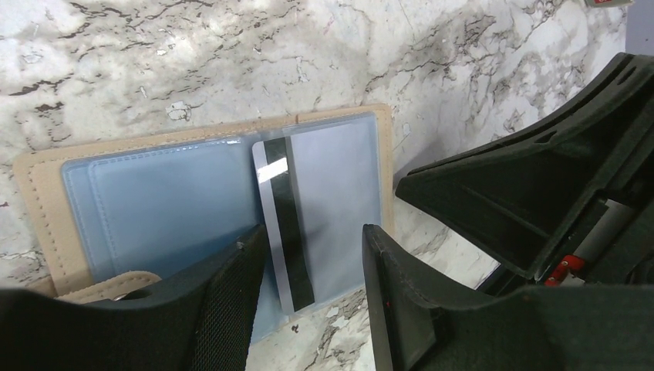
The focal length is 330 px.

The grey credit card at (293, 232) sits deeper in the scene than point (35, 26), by 6.0 cm.
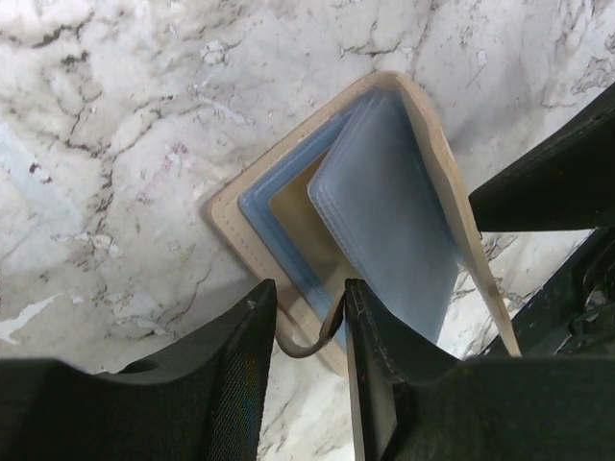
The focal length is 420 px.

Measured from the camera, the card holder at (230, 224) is 14.8 cm away.
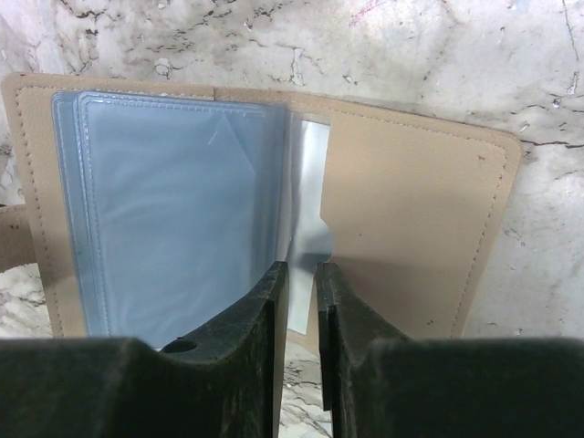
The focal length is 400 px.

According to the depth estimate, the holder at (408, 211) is 13.0 cm from the camera.
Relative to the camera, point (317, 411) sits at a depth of 18.6 cm.
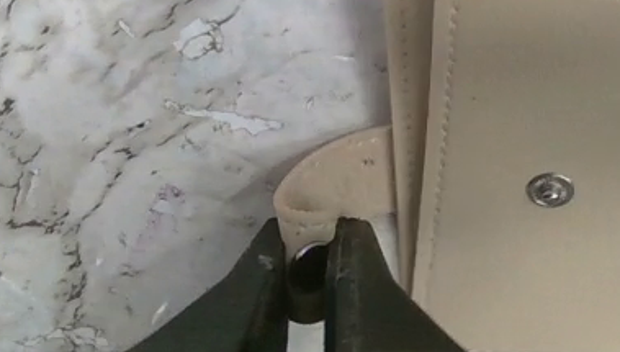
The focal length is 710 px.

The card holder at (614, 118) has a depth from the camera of 12.6 cm.
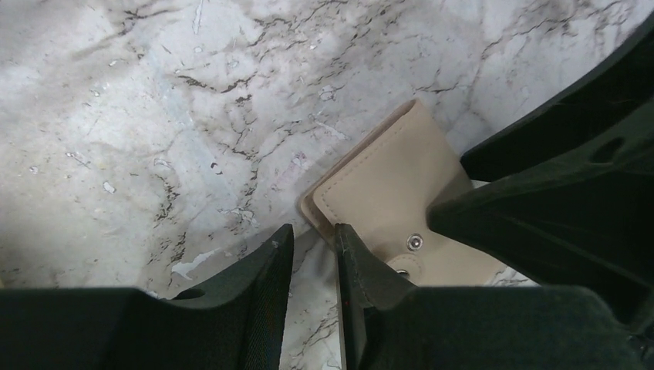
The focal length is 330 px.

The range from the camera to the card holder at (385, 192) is 15.8 cm.
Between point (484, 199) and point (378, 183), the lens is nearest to point (484, 199).
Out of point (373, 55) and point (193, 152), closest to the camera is point (193, 152).
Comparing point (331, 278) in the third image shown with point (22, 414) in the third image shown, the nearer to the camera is point (22, 414) in the third image shown.
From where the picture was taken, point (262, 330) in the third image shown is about 8.4 cm away.
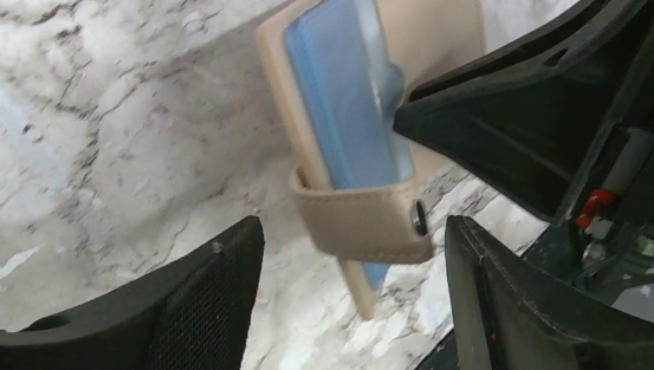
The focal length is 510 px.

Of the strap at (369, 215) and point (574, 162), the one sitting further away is point (574, 162).
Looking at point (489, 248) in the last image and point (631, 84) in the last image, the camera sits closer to point (489, 248) in the last image.
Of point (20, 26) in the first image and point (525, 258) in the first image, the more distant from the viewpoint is point (525, 258) in the first image.
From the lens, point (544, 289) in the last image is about 8.7 cm away.
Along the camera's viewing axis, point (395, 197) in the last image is 14.5 cm out.
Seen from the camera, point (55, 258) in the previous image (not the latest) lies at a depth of 12.5 cm.
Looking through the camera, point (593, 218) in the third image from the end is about 14.2 cm away.
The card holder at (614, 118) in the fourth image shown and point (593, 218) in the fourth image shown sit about 2.5 cm from each other.
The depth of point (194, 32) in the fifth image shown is 13.3 cm.
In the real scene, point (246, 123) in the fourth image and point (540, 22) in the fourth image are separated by 6.0 cm, point to point.
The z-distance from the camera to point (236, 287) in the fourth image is 10.4 cm.
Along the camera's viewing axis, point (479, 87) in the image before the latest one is 18.9 cm out.
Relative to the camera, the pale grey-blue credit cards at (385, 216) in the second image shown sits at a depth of 14.7 cm.
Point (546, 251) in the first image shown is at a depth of 14.8 cm.
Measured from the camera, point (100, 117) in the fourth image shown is 13.7 cm away.
